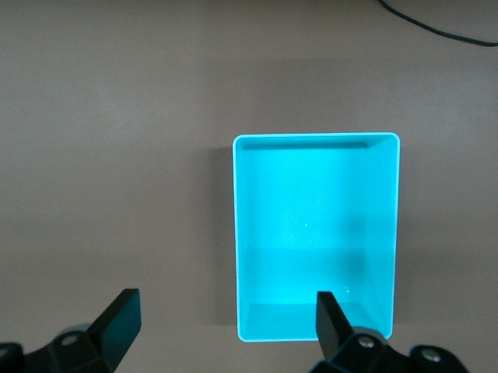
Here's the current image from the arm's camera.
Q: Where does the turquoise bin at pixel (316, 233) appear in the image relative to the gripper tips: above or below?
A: The turquoise bin at pixel (316, 233) appears above the gripper tips in the image.
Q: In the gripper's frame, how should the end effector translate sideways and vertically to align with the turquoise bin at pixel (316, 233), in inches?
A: The gripper should go 5.2 in right and 2.7 in down.
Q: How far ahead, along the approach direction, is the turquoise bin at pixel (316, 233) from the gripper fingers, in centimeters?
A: The turquoise bin at pixel (316, 233): 37.7 cm.
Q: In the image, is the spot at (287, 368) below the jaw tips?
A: Yes.
